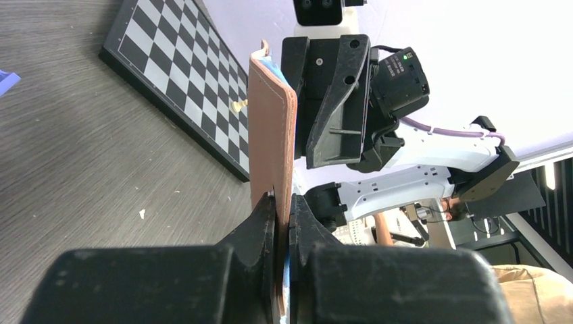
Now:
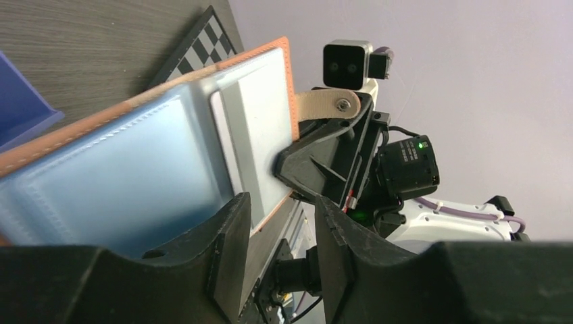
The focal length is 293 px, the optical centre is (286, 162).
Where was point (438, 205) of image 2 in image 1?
[431, 127]
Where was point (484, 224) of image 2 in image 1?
[472, 141]
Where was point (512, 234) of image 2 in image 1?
[497, 147]
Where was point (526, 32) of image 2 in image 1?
out of view
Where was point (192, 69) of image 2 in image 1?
[149, 19]
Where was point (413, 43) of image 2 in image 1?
out of view
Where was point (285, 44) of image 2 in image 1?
out of view
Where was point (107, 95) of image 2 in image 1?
[60, 58]
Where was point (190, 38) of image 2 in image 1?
out of view
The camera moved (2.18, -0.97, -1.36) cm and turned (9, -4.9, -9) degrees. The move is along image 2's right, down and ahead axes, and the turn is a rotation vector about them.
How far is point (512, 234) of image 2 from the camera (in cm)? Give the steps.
In image 1: (497, 147)
Lens distortion: small
Without the rotation = (497, 147) rotated by (-9, 4.9, 9) degrees = (537, 232)
Parallax in x = 537 - 512 = 25 px
Pixels from centre = 537 - 286 = 251 px
Depth = (focal length × move right - pixels from centre × move ahead) / parallax = (293 × 2.18 - 251 × (-1.36)) / 25 = (638.74 - (-341.36)) / 25 = 980.1 / 25 = 39.2 cm
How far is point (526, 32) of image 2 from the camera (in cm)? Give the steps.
In image 1: out of view, so can't triangulate
Depth by eye ≈ 62.5 cm
